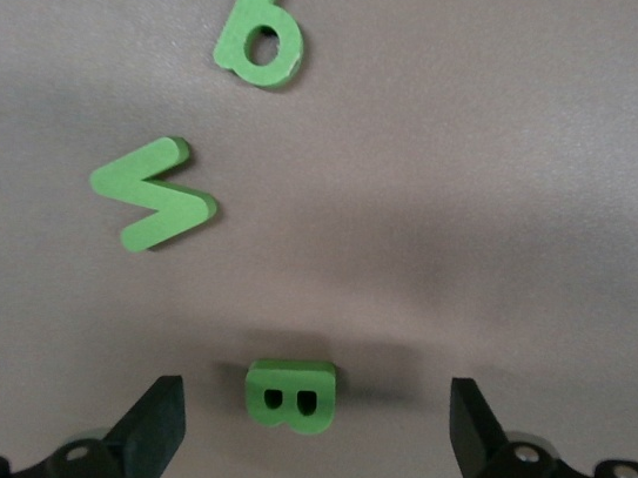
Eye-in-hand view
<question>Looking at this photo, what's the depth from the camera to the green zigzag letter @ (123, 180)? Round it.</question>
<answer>15cm</answer>
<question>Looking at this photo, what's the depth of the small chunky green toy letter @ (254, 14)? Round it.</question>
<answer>14cm</answer>
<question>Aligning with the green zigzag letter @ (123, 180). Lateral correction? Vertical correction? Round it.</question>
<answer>6cm left; 8cm up</answer>
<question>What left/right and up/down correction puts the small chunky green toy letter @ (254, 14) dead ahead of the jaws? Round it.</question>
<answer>2cm left; 13cm up</answer>
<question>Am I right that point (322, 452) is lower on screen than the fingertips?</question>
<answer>yes</answer>
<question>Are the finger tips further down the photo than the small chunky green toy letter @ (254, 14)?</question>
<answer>yes</answer>
